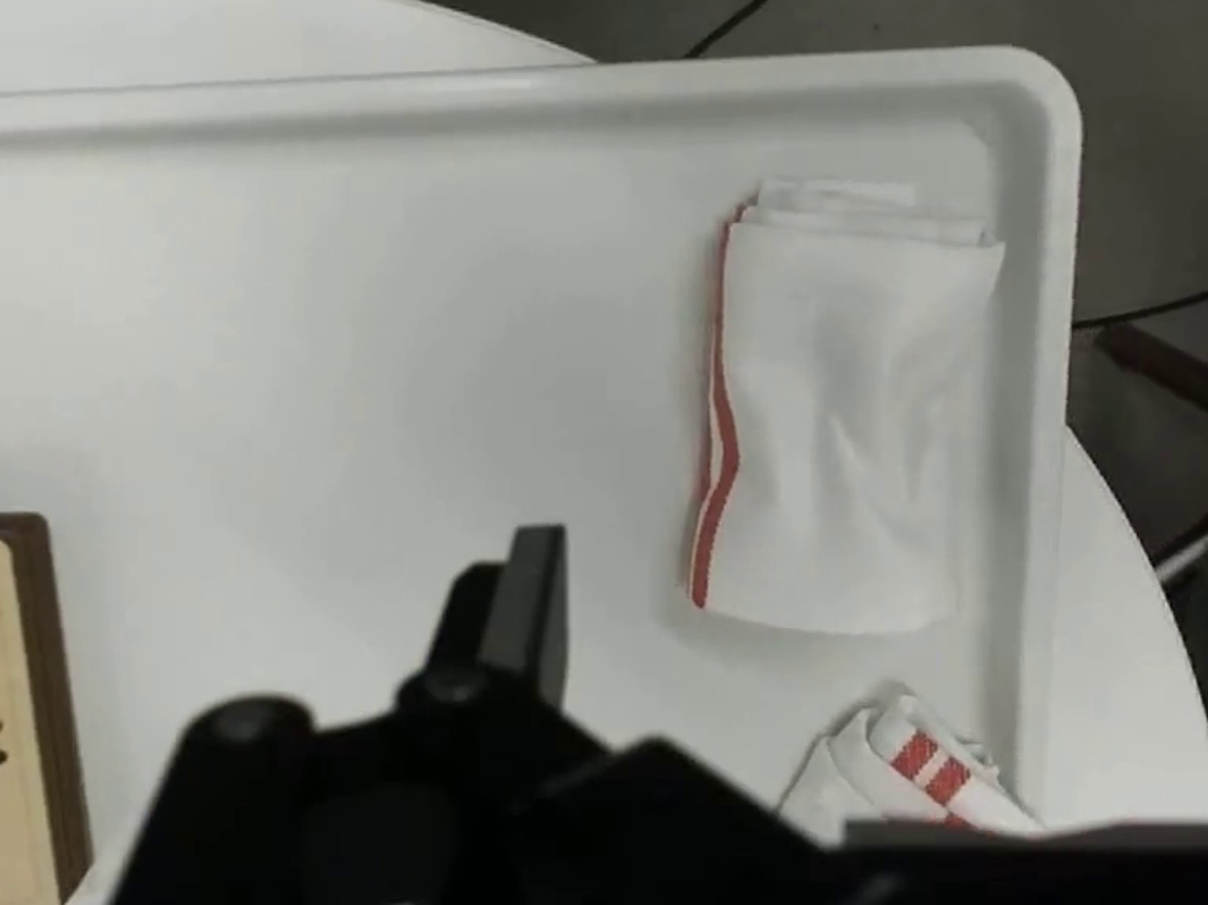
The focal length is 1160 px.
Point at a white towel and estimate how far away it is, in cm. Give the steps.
Pixel: (857, 274)
Endpoints: (812, 630), (870, 185)
Size in pixels = √((870 - 812)² + (630 - 185)²) = 449 px
Real size ≈ 16.6 cm
Depth = focal length × real size / size in pixels = 1160 × 16.6 / 449 = 42.9 cm
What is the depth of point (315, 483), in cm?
43.7
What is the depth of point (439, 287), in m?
0.423
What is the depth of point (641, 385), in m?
0.438
